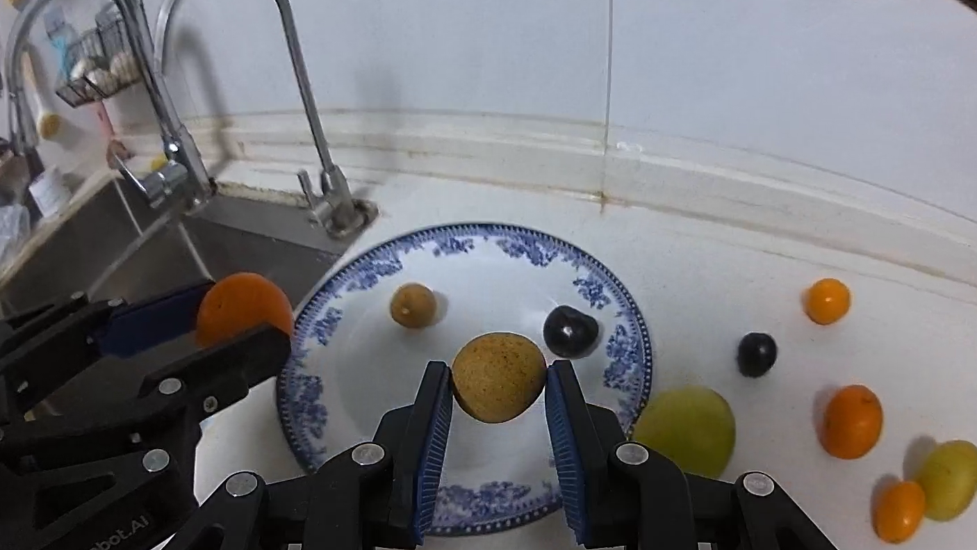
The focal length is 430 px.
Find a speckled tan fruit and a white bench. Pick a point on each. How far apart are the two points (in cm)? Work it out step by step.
Speckled tan fruit: pixel (497, 375), depth ≈ 10.8 cm
White bench: pixel (734, 266), depth ≈ 28.7 cm
Gap in the image plane ≈ 17.9 cm
Depth gap = 28.7 - 10.8 = 17.9 cm
Total distance = √(gap in the image plane² + depth gap²) = √(17.9² + 17.9²) = 25.3 cm
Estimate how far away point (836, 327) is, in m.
0.231
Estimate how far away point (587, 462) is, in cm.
7.3
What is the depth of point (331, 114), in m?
0.419
